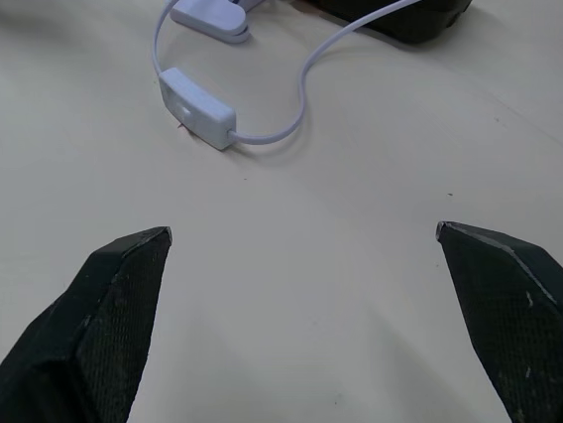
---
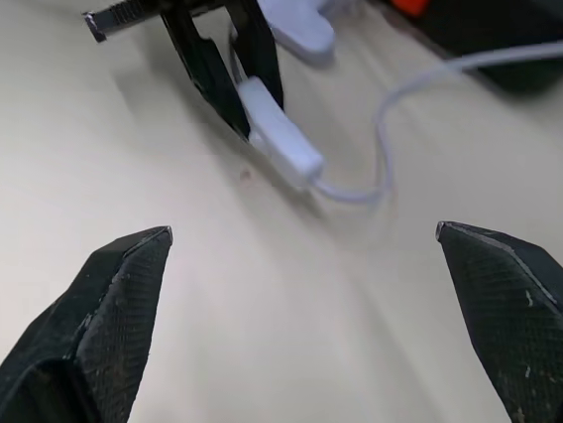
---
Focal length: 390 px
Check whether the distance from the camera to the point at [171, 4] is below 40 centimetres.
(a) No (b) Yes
b
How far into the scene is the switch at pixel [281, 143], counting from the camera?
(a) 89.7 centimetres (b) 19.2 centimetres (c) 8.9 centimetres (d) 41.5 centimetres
b
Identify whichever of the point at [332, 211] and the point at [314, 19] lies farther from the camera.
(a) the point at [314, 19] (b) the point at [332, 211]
a
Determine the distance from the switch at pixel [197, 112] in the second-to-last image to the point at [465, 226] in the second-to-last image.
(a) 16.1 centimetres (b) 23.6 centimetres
a
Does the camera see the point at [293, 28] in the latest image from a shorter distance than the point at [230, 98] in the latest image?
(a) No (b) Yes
a
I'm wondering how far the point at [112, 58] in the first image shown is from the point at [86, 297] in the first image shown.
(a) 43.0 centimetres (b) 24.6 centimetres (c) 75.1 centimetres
b
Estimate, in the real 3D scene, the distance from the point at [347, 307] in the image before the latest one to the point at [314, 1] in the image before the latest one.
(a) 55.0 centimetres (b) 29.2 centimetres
b
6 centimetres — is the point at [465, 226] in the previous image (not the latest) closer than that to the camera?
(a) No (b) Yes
a
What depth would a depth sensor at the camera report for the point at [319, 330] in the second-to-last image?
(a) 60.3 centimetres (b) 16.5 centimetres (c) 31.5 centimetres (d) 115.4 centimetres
b
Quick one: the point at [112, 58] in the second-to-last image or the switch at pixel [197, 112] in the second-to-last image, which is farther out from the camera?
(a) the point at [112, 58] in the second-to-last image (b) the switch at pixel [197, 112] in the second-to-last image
a
